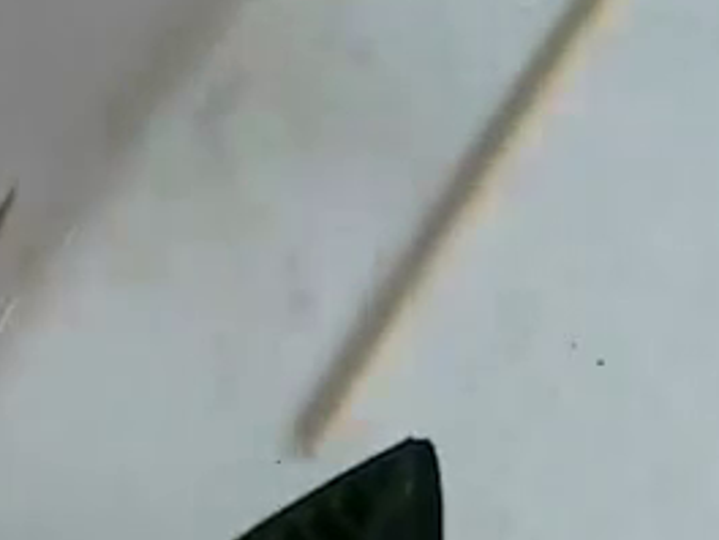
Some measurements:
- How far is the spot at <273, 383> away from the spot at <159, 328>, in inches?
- 0.9 inches.
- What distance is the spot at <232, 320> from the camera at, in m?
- 0.221 metres.
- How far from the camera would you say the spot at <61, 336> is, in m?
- 0.221 metres.
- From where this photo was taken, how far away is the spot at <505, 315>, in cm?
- 22.1 centimetres.
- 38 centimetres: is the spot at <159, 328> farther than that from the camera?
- Nope.
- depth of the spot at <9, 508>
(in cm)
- 22.0 centimetres.
